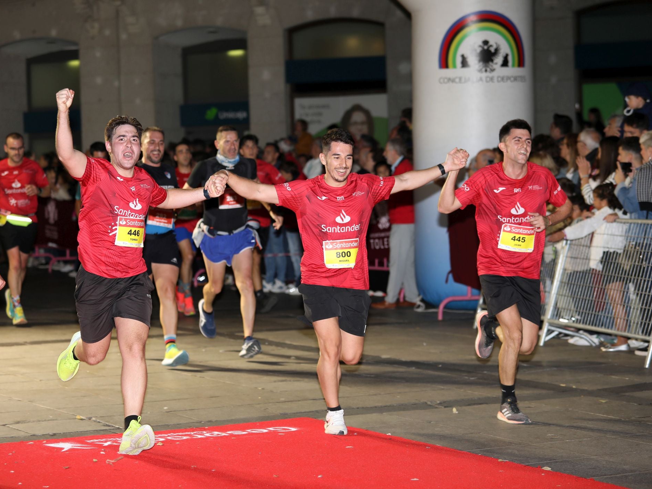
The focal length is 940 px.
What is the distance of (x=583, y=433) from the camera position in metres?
6.16

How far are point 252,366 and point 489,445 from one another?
3.37 metres

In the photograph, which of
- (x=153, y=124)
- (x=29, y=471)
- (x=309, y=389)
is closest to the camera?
(x=29, y=471)

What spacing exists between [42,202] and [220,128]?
392 inches

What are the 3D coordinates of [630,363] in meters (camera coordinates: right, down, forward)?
(2.84, 1.11, 8.79)

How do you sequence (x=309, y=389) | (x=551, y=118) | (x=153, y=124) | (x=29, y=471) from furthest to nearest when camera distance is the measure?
(x=153, y=124), (x=551, y=118), (x=309, y=389), (x=29, y=471)

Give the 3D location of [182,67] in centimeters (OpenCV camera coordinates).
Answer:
(-357, -439, 2334)

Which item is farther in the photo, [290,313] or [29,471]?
[290,313]

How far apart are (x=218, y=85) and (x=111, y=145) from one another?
17741mm

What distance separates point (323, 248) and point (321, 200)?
0.33 m

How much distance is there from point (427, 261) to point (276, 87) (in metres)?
10.0

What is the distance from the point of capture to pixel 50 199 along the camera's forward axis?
701 inches

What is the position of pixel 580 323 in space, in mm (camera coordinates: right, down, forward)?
(2631, 813, 9729)

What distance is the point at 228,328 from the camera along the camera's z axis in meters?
11.2

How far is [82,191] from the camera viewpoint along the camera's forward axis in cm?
592

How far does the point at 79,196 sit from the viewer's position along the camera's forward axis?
40.9ft

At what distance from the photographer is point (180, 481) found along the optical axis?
503 cm

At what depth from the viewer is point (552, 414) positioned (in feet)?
22.0

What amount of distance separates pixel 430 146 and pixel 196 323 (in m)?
3.73

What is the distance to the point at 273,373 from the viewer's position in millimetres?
8382

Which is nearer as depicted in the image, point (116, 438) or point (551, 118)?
point (116, 438)

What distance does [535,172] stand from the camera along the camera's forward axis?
6916 millimetres

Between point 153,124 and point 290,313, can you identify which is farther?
point 153,124
